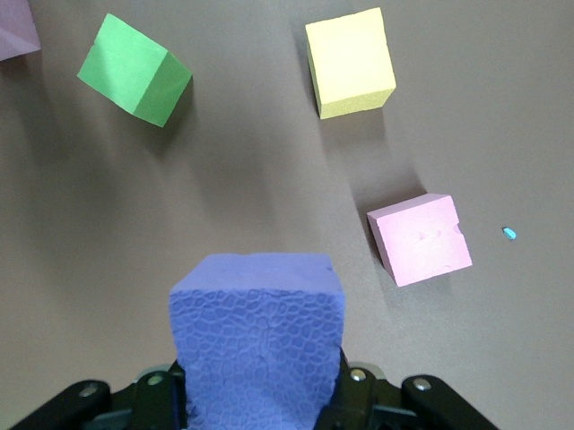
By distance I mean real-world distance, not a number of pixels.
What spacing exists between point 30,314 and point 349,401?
0.401 meters

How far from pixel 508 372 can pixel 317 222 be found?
0.780 feet

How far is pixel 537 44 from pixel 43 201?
503mm

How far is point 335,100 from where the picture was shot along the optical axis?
27.3cm

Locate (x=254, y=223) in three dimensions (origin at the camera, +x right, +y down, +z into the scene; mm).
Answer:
(-34, 7, 344)

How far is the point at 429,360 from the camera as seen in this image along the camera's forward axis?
1.122ft

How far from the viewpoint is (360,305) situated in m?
0.343

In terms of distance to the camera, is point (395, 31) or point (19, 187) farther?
point (19, 187)

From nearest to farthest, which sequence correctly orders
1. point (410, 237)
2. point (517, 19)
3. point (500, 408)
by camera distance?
point (410, 237), point (517, 19), point (500, 408)

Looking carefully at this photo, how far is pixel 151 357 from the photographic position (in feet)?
1.191

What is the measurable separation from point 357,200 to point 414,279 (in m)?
0.094

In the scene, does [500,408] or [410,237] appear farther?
[500,408]

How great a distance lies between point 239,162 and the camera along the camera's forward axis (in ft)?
1.117

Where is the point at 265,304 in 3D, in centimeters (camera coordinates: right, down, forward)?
(-0.7, 2.8, 11.1)

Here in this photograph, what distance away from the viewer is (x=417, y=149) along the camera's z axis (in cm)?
32.8

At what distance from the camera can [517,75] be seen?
1.036 feet

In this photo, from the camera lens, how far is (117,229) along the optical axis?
35.4 cm
